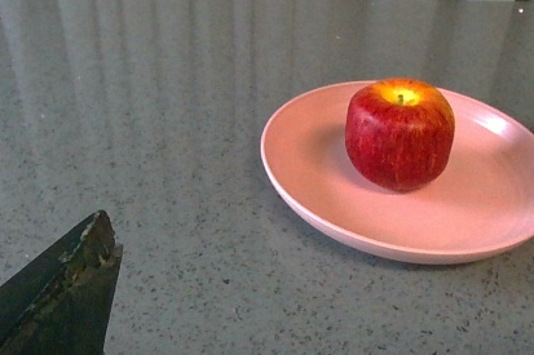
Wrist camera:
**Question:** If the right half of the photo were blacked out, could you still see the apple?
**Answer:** no

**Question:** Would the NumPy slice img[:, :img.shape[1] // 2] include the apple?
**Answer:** no

